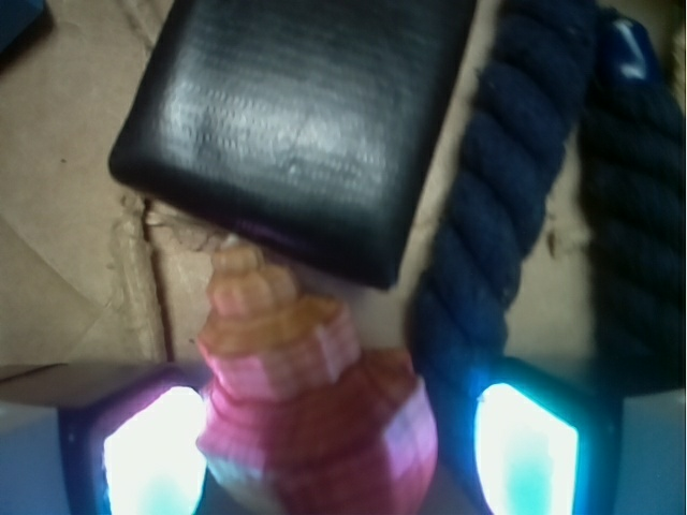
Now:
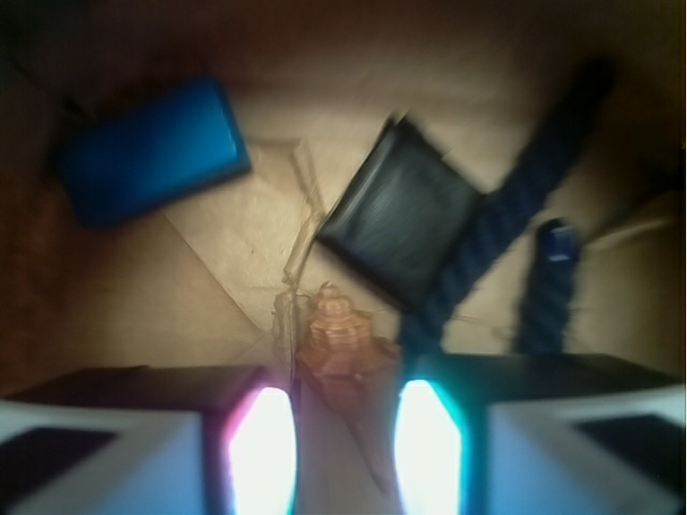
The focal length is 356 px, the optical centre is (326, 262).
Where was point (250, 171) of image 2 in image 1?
[50, 24]
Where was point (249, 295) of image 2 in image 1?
[65, 241]
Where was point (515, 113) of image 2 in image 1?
out of view
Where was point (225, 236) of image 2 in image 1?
[19, 144]
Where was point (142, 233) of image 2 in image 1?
out of view
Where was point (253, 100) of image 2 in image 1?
out of view
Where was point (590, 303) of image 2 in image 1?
out of view
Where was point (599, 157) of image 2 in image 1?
out of view
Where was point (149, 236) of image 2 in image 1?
out of view
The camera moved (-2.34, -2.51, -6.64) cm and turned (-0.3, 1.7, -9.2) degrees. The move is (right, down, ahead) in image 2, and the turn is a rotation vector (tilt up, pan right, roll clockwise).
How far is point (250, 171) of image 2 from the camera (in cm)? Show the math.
Same point in image 1: (50, 24)
Lens distortion: too large to triangulate
Estimated depth ≈ 13.2 cm
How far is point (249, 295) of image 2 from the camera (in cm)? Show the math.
Same point in image 1: (65, 241)
Lens distortion: too large to triangulate
Estimated depth ≈ 13.2 cm
